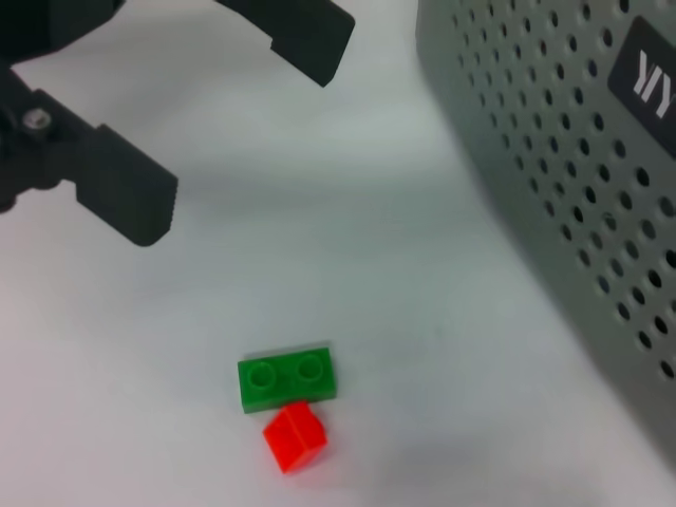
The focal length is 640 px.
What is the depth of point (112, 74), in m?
0.294
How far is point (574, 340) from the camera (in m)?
0.232
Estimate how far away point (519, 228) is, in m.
0.237
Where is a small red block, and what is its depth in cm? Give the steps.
Pixel: (294, 435)
Edges: (282, 409), (309, 461)
Span in pixels = √((309 − 282)² + (461 − 409)²) = 59 px
Actual span ≈ 1.9 cm
Depth = focal length × actual span / span in pixels = 640 × 1.9 / 59 = 20.6 cm
